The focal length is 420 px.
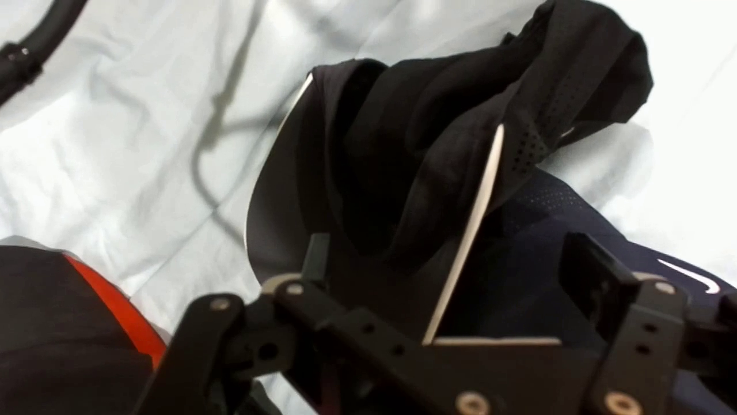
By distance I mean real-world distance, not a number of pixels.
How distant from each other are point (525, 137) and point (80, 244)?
0.28m

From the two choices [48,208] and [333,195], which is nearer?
[333,195]

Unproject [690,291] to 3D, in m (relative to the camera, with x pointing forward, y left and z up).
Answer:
(0.218, -0.165, -0.043)

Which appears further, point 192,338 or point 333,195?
point 333,195

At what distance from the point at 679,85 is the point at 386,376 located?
250 mm

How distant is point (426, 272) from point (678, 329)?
105 mm

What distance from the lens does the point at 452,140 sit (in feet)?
0.58

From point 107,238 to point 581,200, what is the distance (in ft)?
0.96

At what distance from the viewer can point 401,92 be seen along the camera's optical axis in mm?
197

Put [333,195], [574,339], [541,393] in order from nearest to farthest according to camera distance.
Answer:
[541,393]
[574,339]
[333,195]

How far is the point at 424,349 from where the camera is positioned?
0.09 metres

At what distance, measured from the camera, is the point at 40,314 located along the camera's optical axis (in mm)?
243

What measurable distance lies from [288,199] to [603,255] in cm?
15.5

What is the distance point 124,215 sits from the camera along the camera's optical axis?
27.7 cm

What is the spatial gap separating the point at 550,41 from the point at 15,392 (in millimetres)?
282

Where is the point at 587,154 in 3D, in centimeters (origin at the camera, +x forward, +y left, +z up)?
(24.3, -12.5, 3.1)

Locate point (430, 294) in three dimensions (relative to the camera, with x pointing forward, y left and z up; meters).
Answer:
(0.181, -0.026, -0.037)

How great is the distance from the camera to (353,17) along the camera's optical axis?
255 mm

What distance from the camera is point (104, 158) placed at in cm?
27.7

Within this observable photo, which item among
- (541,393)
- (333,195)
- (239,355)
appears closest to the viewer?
(541,393)

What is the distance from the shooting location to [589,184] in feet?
0.80

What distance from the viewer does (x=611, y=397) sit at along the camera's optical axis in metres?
0.07
